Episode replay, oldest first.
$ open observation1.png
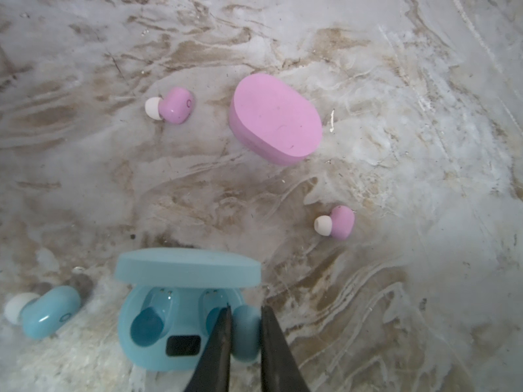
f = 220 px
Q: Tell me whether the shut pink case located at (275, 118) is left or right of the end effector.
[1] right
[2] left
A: 1
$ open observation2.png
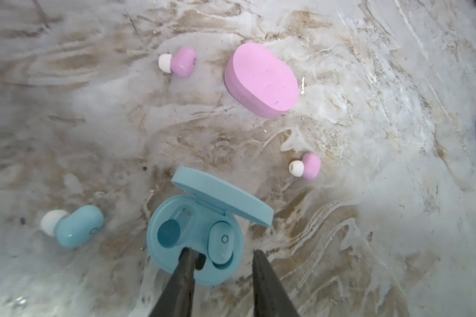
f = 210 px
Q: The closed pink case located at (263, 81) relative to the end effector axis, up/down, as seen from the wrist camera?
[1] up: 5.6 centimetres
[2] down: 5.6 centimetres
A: 1
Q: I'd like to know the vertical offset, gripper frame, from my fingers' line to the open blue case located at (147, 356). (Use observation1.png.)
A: Down: 1.6 centimetres.
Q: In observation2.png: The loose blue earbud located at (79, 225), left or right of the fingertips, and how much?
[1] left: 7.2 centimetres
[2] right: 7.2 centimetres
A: 1
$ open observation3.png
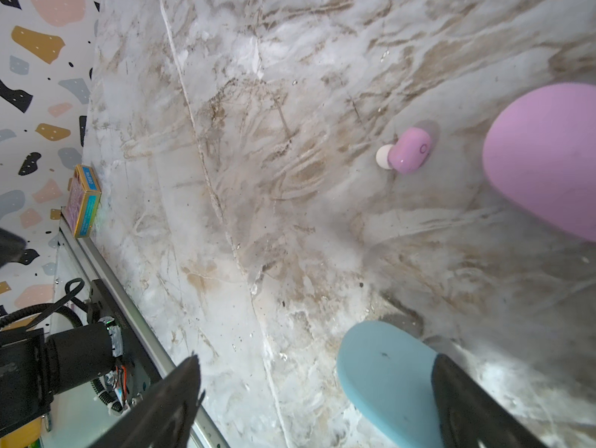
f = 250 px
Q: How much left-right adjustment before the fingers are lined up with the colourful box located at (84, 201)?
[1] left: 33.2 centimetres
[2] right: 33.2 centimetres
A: 1
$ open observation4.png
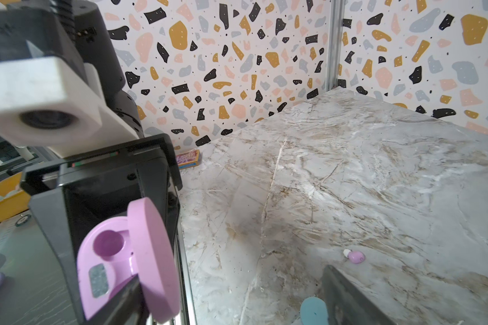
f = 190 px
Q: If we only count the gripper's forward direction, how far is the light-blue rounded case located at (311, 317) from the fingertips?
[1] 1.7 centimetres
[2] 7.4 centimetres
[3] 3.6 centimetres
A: 2
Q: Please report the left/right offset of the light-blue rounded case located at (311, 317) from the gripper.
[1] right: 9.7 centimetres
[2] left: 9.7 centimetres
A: 1
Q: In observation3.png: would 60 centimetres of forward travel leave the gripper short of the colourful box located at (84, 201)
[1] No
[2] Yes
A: 1
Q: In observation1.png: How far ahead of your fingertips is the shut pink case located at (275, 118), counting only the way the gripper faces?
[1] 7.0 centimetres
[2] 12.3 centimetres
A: 1
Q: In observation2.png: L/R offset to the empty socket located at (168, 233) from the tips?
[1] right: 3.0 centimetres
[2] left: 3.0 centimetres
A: 2
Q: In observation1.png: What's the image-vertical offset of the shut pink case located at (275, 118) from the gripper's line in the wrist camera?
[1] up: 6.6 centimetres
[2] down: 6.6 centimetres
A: 1
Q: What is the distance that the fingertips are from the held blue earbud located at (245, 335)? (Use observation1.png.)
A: 1.1 centimetres.
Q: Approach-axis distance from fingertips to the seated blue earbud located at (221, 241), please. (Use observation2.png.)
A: 2.5 centimetres.
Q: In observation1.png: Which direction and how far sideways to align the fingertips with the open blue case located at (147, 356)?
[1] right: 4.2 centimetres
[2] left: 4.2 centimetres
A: 2
